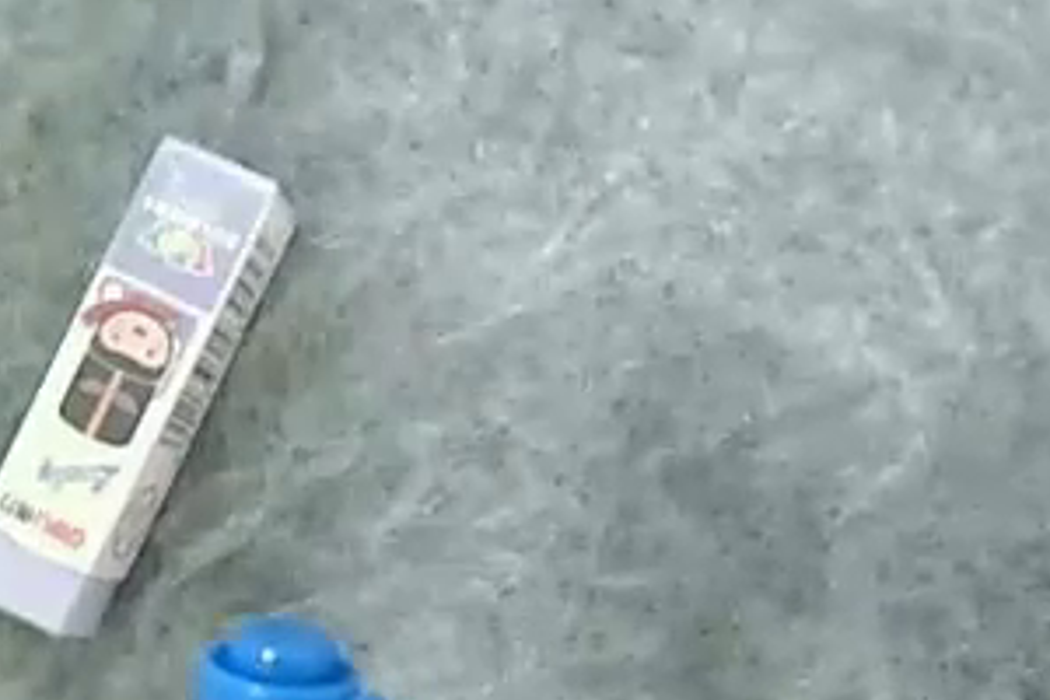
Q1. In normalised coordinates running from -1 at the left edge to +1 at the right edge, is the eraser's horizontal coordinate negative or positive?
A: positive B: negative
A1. B

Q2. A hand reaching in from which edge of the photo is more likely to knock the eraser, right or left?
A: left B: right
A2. A

